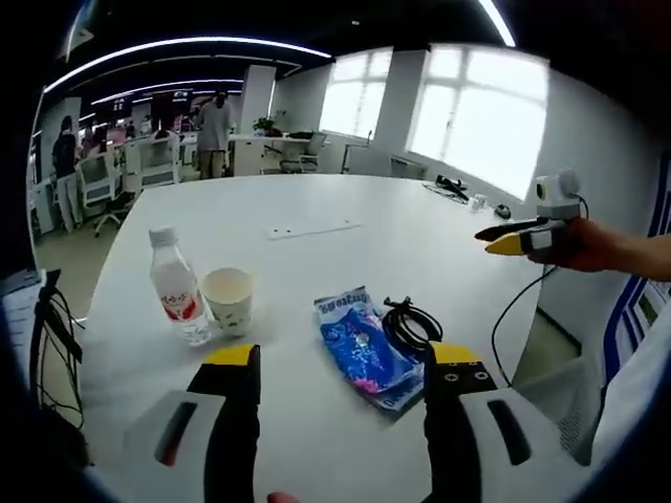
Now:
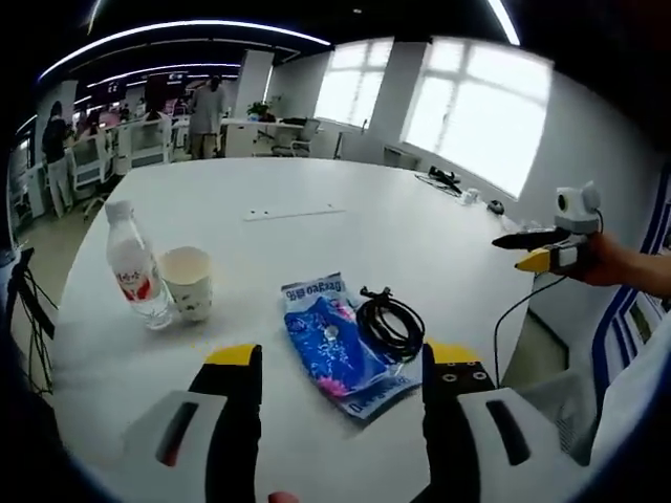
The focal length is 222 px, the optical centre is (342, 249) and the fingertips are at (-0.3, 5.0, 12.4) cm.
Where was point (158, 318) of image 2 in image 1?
[199, 335]
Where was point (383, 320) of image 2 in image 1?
[406, 326]
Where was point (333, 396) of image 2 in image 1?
[368, 394]
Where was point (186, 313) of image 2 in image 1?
[228, 330]
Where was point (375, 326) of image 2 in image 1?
[399, 332]
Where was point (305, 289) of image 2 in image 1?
[335, 302]
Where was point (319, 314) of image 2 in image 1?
[350, 324]
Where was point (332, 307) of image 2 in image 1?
[362, 317]
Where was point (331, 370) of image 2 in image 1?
[366, 371]
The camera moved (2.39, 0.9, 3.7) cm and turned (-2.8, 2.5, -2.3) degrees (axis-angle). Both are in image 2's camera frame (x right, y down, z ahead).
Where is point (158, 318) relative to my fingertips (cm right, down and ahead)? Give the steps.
Match in image 1: (199, 335)
Lens distortion: too large to triangulate
Depth ~ 19.5 cm
Right of the camera ~ -22.9 cm
Down from the camera ~ 8.6 cm
Offset = (right, down, depth) - fingertips = (-22.9, 8.6, 19.5) - (-0.3, 5.0, 12.4) = (-22.6, 3.6, 7.1) cm
Between the fingers? no
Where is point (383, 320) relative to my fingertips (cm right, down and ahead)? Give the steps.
Match in image 1: (406, 326)
Lens distortion: small
Corrected for the turn = (406, 326) rotated by (2.8, -2.5, 2.3) degrees = (392, 315)
Shift in x = 392 - 383 = 9 px, too small to triangulate
Depth ~ 30.0 cm
Right of the camera ~ 5.8 cm
Down from the camera ~ 10.1 cm
Offset = (right, down, depth) - fingertips = (5.8, 10.1, 30.0) - (-0.3, 5.0, 12.4) = (6.1, 5.1, 17.6) cm
Between the fingers? no
